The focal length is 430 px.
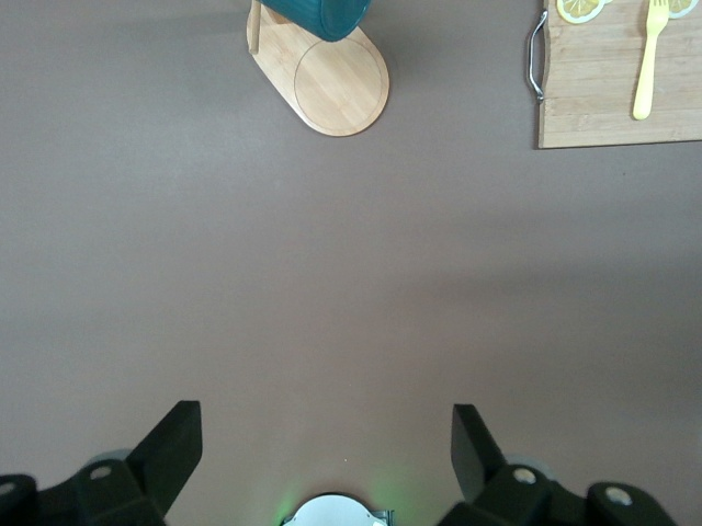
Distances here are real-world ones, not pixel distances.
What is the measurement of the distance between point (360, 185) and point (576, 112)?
0.312m

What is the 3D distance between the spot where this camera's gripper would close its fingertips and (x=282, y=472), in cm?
63.4

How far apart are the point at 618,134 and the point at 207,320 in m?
0.655

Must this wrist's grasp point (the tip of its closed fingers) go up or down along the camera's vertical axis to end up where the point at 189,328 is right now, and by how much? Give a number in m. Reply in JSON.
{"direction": "down", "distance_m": 0.032}

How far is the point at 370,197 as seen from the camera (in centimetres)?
61.9

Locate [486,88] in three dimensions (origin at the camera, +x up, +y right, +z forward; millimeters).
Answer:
(249, 183, 586)

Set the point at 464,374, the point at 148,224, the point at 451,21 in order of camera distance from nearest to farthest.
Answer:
the point at 451,21
the point at 148,224
the point at 464,374

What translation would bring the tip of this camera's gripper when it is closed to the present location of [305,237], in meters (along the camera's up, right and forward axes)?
(0.107, -0.062, 0.467)

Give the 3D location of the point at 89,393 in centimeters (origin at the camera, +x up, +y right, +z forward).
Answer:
(-20.6, -43.2, 68.7)

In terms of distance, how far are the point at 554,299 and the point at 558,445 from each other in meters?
0.257

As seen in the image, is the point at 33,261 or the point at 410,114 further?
the point at 33,261

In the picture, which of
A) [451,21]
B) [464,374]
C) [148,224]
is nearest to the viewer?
[451,21]

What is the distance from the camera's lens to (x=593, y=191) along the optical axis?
2.024ft

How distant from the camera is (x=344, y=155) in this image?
0.605 m

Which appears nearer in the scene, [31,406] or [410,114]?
[410,114]

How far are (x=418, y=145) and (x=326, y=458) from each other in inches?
20.71

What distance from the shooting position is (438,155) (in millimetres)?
606

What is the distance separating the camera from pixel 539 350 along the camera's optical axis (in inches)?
26.39

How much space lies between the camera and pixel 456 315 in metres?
0.658

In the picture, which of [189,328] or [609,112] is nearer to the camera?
[609,112]

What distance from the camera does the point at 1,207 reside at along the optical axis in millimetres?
619

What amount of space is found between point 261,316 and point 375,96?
362 millimetres

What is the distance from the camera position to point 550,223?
627 millimetres

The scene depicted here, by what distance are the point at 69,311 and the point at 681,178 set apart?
37.06 inches

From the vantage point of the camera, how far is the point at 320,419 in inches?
27.43

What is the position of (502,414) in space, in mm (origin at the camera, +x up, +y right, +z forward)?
(-242, 244, 695)

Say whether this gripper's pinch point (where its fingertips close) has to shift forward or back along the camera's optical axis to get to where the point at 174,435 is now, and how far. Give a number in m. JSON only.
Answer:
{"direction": "back", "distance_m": 0.034}
